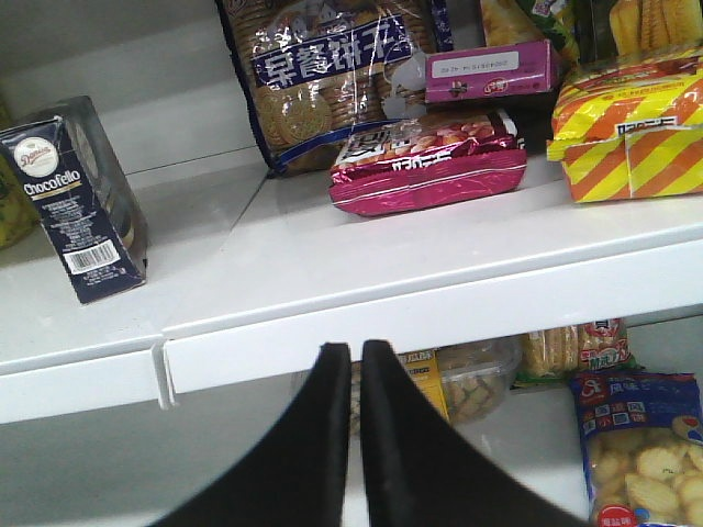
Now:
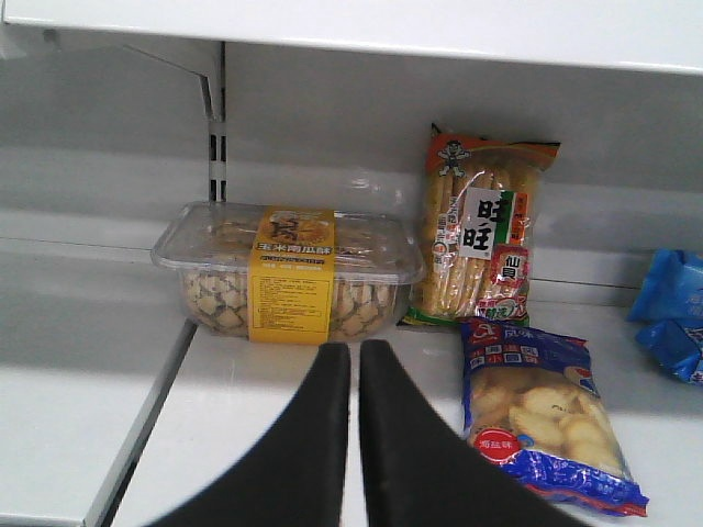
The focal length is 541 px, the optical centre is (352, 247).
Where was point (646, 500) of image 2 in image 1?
out of view
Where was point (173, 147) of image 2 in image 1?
hidden
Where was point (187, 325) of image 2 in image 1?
hidden
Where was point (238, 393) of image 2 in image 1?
hidden
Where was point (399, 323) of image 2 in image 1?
[511, 388]
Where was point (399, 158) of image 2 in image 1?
hidden
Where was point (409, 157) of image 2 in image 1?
hidden
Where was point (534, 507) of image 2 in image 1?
on the gripper
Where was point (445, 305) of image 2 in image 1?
[549, 364]
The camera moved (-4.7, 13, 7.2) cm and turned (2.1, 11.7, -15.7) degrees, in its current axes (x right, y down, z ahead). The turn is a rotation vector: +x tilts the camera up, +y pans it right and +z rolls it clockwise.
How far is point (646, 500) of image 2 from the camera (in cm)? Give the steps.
In image 1: out of view, so can't triangulate
Depth ~ 34.1 cm
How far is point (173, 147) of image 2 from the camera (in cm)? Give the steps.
In image 1: hidden, so can't triangulate
Depth ~ 57.8 cm
